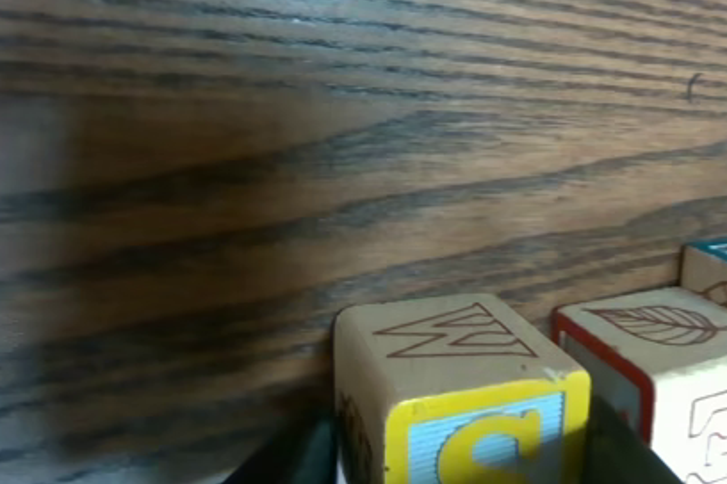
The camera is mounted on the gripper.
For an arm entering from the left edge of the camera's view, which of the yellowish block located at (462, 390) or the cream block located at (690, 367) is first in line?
The yellowish block.

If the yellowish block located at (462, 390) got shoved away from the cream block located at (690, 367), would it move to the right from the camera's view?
No.

